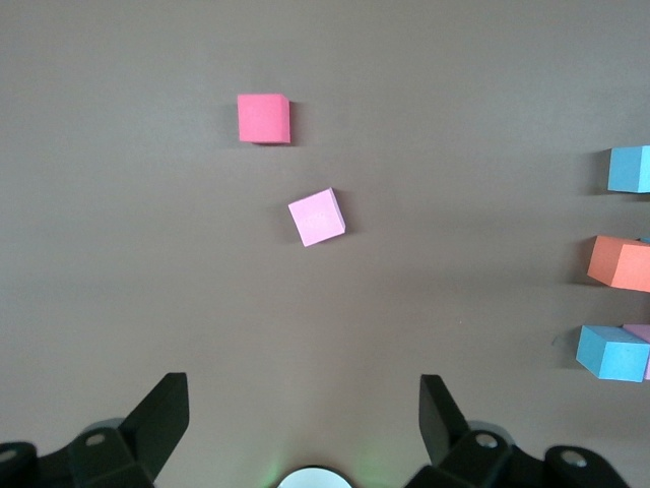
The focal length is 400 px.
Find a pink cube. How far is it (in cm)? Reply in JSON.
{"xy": [317, 216], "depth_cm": 54.0}
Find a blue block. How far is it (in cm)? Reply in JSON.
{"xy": [614, 355], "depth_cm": 55.6}
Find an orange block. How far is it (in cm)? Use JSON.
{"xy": [620, 264], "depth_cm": 52.4}
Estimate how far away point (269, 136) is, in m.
0.52
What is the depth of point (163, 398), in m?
0.13
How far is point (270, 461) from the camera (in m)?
0.70
